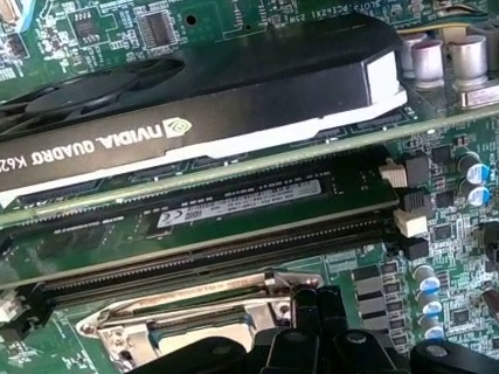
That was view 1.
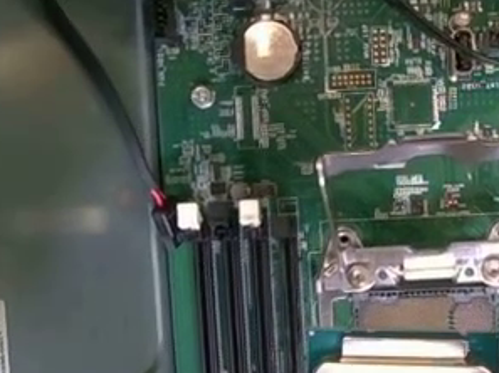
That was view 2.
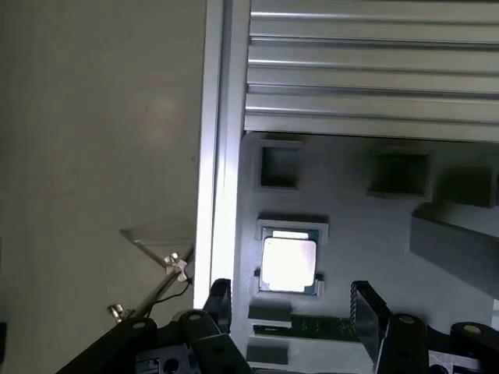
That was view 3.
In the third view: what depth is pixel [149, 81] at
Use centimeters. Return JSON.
{"answer_cm": 105.7}
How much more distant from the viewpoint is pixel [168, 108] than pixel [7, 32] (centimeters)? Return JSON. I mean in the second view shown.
{"answer_cm": 8.7}
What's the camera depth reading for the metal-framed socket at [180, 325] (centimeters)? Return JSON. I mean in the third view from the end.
{"answer_cm": 19.3}
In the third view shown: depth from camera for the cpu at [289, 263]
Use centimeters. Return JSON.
{"answer_cm": 24.2}
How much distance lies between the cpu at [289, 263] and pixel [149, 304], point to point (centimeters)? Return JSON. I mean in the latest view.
{"answer_cm": 38.1}
